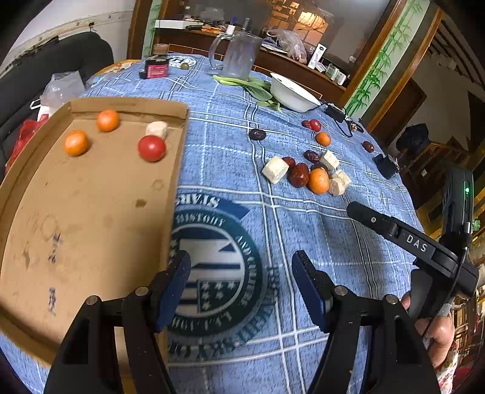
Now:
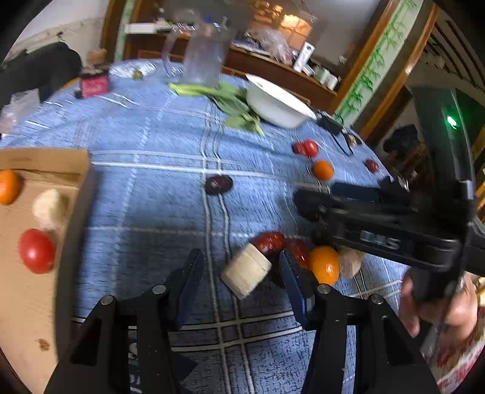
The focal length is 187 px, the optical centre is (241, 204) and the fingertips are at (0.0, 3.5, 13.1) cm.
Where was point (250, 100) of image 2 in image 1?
[273, 91]
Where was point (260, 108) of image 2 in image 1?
[280, 97]
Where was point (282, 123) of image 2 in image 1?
[295, 108]
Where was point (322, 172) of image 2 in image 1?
[321, 139]
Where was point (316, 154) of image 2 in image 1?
[319, 129]
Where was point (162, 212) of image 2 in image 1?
[228, 142]
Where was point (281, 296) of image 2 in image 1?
[294, 190]
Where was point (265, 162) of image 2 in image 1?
[283, 129]
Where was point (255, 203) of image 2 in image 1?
[278, 147]
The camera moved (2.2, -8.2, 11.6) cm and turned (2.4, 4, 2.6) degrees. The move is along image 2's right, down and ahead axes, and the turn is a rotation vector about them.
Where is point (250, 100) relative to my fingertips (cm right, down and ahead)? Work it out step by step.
Match in image 1: (273, 91)
Lens distortion: too large to triangulate
Depth by eye ~ 28.8 cm
Right of the camera ~ 1.6 cm
Down from the camera ~ -18.0 cm
From the fingertips = (right, down, depth) - fingertips = (1.6, -18.0, 28.8) - (0.0, 3.5, 13.1) = (1.6, -21.5, 15.7) cm
Between the fingers? no
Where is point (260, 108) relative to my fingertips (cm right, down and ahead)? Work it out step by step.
Match in image 1: (280, 97)
Lens distortion: too large to triangulate
Depth by eye ~ 28.3 cm
Right of the camera ~ 3.1 cm
Down from the camera ~ -16.0 cm
From the fingertips = (right, down, depth) - fingertips = (3.1, -16.0, 28.3) - (0.0, 3.5, 13.1) = (3.1, -19.5, 15.2) cm
Between the fingers? no
